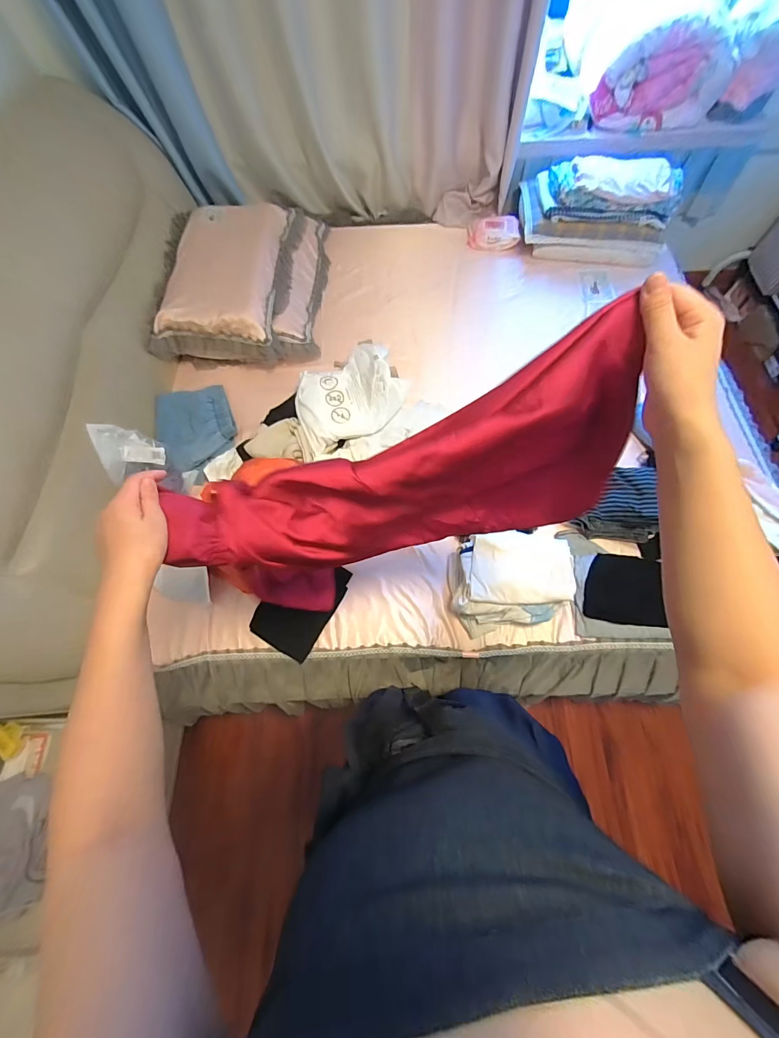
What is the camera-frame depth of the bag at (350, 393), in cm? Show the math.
Edge pixels: (300, 421), (393, 374)
Actual span parallel to the image plane ≈ 31.8 cm
Span in the image = √((393 − 300)² + (421 − 374)²) = 104 px
Focal length ≈ 380 px
Depth = focal length × actual span / span in the image = 380 × 31.8 / 104 = 116.2 cm
